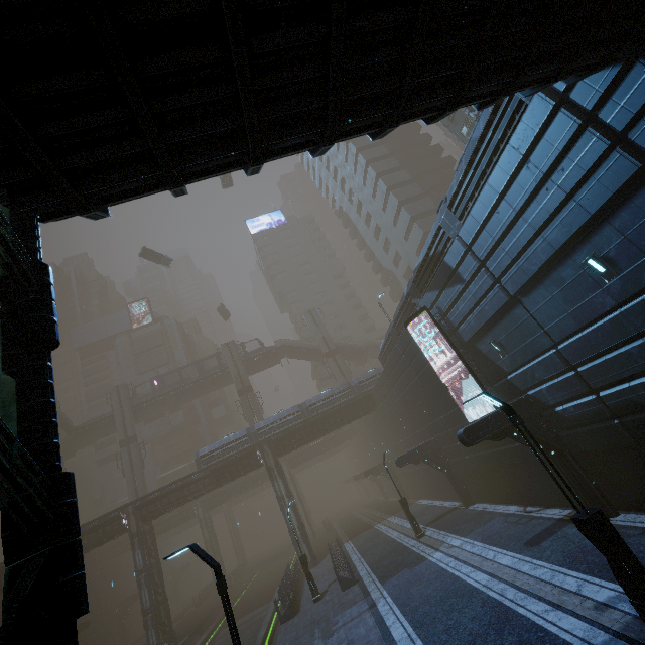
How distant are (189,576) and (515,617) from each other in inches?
3055

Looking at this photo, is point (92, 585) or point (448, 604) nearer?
point (448, 604)

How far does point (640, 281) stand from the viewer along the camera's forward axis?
8.73 metres

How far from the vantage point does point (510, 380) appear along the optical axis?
14.6 m

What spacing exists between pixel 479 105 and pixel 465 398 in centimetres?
1600

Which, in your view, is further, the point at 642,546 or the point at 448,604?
the point at 448,604

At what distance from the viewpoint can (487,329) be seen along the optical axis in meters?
15.0

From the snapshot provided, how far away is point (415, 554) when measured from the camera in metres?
18.9

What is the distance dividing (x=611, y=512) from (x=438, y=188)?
139 ft

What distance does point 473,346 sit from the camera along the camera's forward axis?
1650 cm

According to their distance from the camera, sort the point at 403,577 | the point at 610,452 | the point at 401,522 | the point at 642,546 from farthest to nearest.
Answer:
1. the point at 401,522
2. the point at 403,577
3. the point at 610,452
4. the point at 642,546

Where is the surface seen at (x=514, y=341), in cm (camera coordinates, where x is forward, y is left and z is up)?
(1376, -819, -80)

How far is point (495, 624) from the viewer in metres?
9.57

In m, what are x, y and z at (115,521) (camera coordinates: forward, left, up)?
(30.39, 19.52, -18.76)

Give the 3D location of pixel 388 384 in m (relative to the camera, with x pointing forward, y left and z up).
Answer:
(30.02, -6.14, -5.77)

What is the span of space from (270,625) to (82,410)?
68.7m

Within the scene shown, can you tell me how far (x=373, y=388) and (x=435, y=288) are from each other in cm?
1993

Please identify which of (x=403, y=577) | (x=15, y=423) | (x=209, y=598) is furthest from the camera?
(x=209, y=598)

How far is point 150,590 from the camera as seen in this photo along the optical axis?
28.2m

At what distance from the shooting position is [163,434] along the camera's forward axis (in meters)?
54.4

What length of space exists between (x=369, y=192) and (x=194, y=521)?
65.5m

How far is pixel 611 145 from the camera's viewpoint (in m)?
8.06

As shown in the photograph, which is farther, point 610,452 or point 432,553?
point 432,553
